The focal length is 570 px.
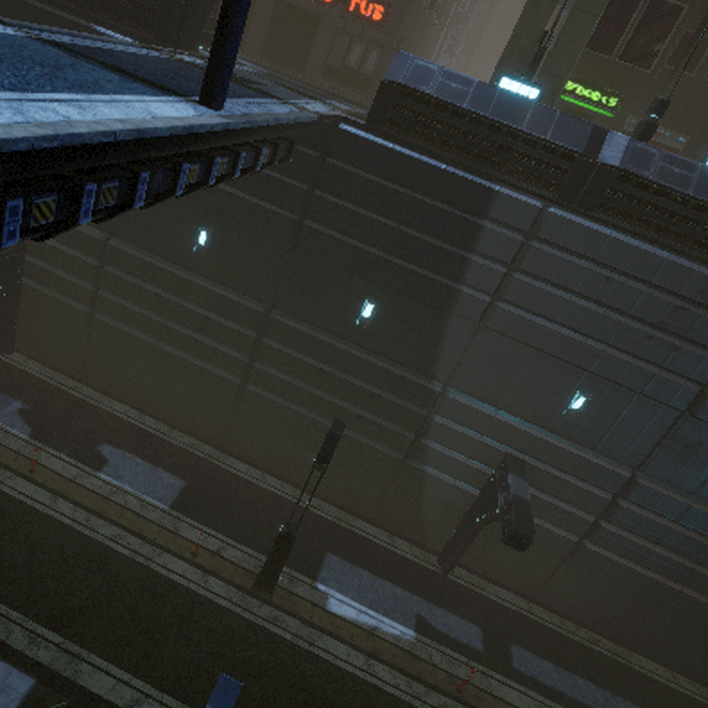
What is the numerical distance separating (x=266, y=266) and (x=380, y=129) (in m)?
5.19

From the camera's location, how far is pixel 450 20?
145ft

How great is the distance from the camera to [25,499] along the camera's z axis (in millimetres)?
15503

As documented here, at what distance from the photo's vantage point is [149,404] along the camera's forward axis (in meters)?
20.6

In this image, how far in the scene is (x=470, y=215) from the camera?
52.4ft

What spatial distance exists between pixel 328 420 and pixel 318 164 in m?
8.27

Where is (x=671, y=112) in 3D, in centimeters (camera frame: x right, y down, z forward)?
(1223, -951, 2402)

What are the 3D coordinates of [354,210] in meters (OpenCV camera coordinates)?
(-0.09, -4.08, 16.34)

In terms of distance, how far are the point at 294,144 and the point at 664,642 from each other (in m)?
19.8

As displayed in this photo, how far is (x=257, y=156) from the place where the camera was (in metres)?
12.7

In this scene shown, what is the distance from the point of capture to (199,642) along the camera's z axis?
1422 cm

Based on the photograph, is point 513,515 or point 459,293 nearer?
point 513,515

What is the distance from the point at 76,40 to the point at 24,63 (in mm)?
4302

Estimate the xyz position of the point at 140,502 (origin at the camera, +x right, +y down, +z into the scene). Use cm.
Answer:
(-665, 459, 1712)

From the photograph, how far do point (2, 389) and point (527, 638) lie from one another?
1928 centimetres

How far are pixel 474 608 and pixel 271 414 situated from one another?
9052 millimetres

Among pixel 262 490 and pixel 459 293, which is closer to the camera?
pixel 459 293

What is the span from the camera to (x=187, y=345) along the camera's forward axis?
62.5 ft

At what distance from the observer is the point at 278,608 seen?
52.7 ft

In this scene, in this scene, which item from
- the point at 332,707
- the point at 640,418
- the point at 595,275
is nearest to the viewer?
the point at 332,707

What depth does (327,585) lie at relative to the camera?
1747 cm

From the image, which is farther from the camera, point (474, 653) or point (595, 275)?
point (474, 653)

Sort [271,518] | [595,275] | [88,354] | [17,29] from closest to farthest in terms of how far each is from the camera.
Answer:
[17,29] → [595,275] → [271,518] → [88,354]
